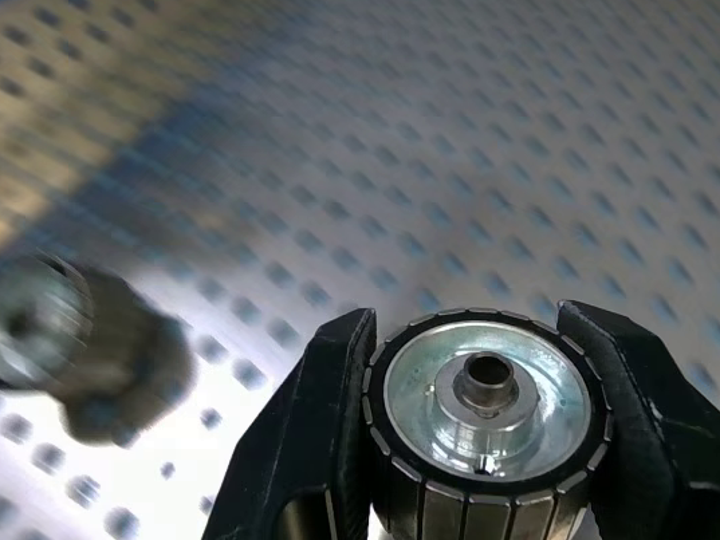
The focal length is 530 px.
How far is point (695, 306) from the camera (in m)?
0.15
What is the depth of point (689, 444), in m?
0.06
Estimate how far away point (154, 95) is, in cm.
22.0
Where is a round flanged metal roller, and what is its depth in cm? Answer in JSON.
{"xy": [487, 414], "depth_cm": 7.2}
